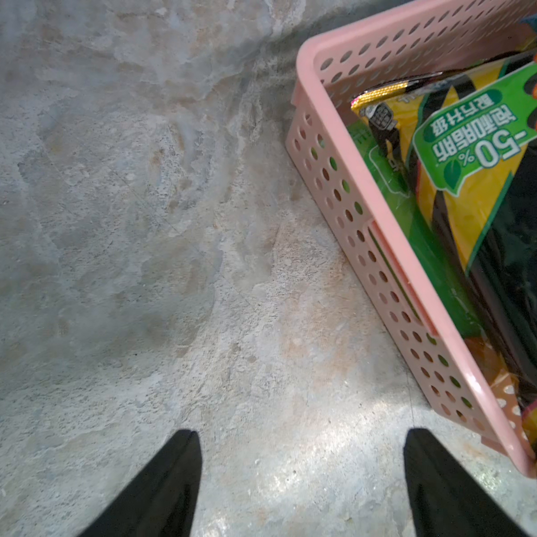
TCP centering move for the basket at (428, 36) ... 9 centimeters right; 13 centimeters up
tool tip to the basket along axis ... 20 centimeters
